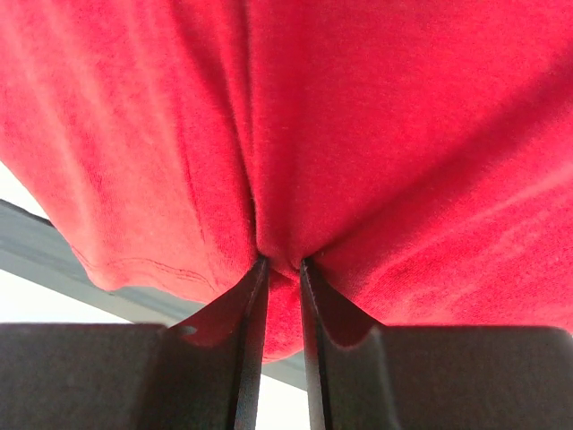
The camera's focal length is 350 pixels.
Prompt: Tell me the distance between the camera and the point at (361, 43). Round it.
Response: 9 cm.

Prompt: What's the distance from my viewpoint to the point at (140, 287)? Round it.
Response: 23 cm.

Prompt: The point at (508, 285) or the point at (285, 302): which one is nearer the camera?
Response: The point at (508, 285).

Prompt: In this photo, does the point at (76, 308) lie less than 77 cm from the point the shot was taken from?
Response: Yes.

Prompt: please estimate depth for the point at (489, 321)
Round it.
Response: 14 cm.

